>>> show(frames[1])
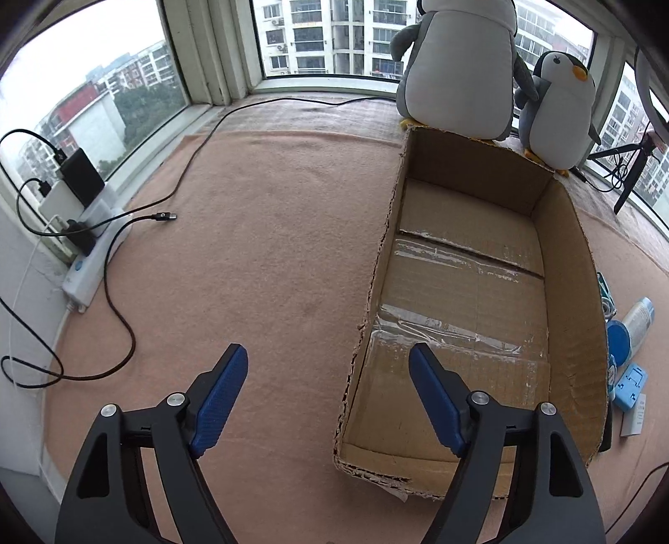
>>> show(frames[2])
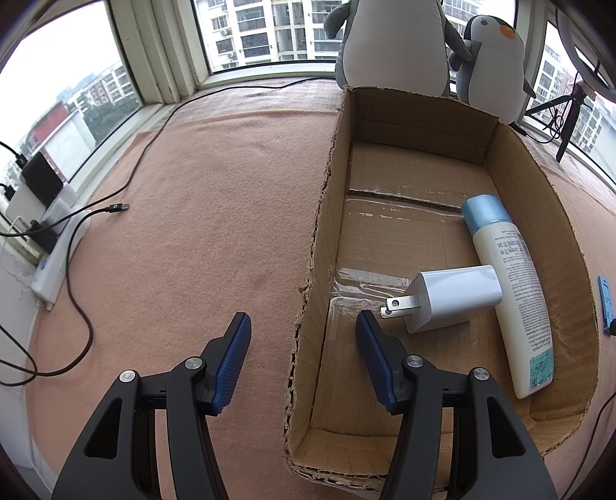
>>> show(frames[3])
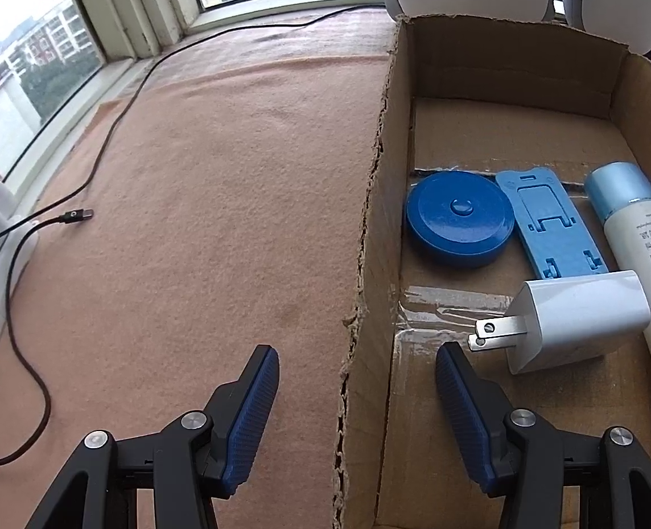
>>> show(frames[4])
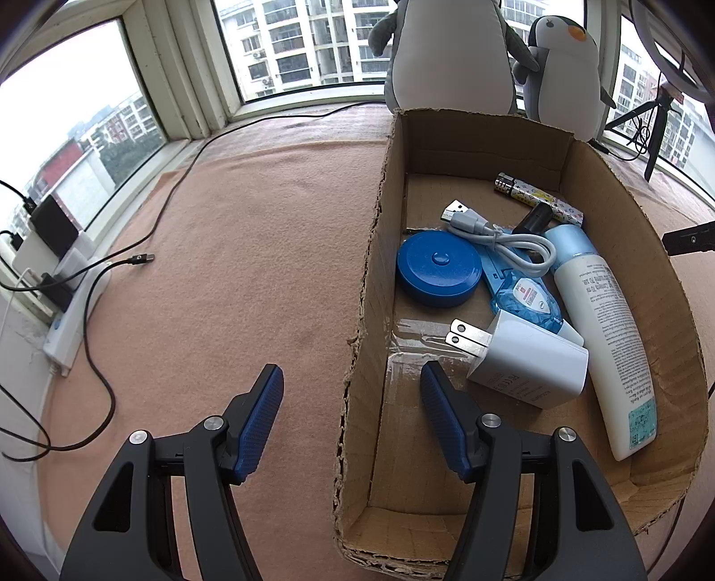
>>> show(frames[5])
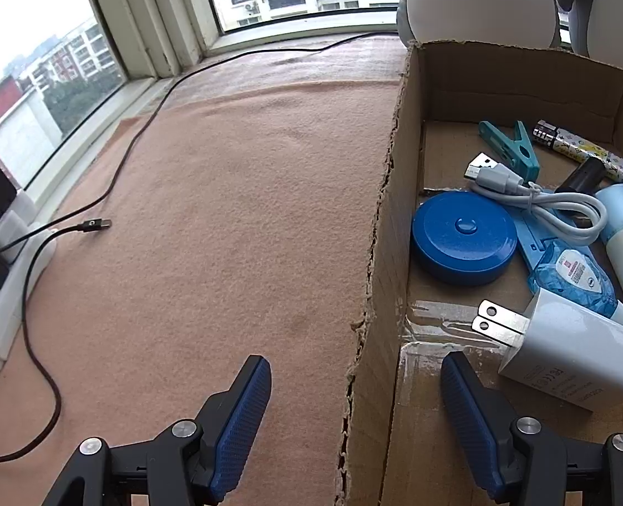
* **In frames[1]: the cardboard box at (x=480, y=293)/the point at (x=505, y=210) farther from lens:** point at (x=505, y=210)
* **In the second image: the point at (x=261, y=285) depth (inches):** 5.7
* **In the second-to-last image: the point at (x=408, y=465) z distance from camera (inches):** 4.0
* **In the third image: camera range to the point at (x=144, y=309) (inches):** 6.3
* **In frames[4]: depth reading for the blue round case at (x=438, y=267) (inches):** 5.3
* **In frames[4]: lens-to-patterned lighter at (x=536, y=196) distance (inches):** 6.3
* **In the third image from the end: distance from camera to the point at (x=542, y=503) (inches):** 1.7
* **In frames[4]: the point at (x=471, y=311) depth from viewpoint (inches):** 5.2
